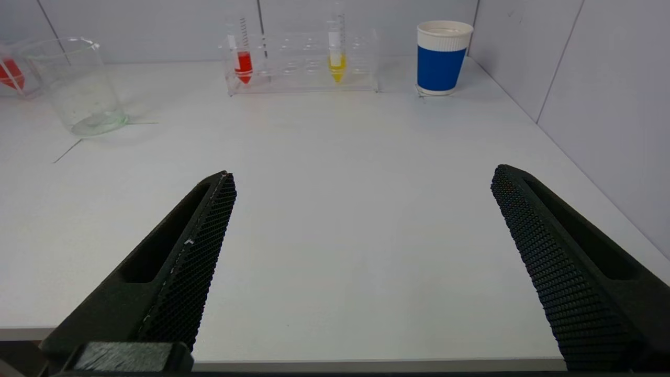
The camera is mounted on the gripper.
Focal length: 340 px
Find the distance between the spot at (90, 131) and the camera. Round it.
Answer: ~44 cm
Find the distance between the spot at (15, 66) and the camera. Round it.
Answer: ~54 cm
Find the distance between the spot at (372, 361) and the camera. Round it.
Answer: ~21 cm
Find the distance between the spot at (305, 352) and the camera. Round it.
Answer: ~21 cm
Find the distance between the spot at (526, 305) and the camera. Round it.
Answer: ~23 cm
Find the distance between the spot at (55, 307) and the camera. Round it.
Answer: ~24 cm
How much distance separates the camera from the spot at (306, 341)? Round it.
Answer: ~22 cm
